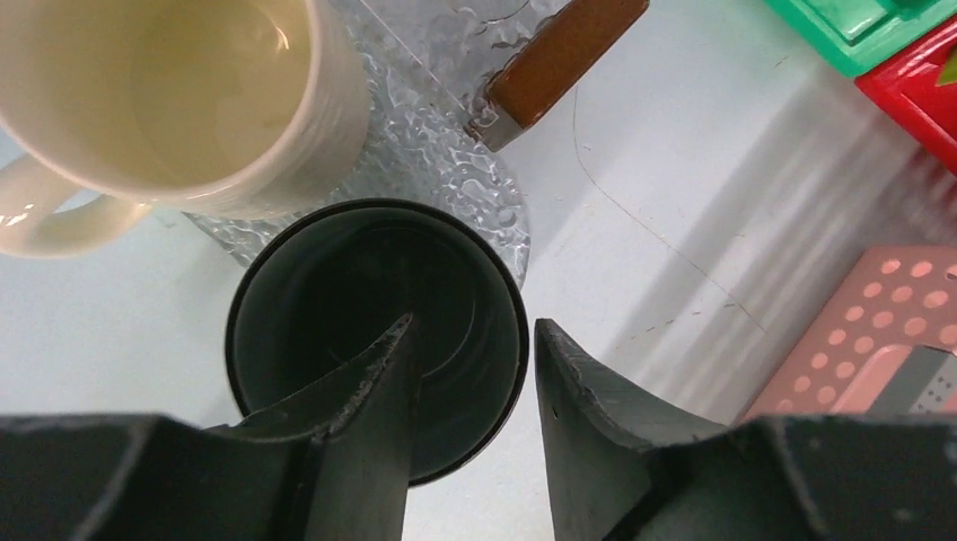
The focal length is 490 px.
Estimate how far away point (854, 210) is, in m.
0.262
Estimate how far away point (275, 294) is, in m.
0.155
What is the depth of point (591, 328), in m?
0.250
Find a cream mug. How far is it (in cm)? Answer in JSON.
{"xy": [184, 104], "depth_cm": 20.2}
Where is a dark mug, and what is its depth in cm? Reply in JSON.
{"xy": [377, 259], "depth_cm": 19.0}
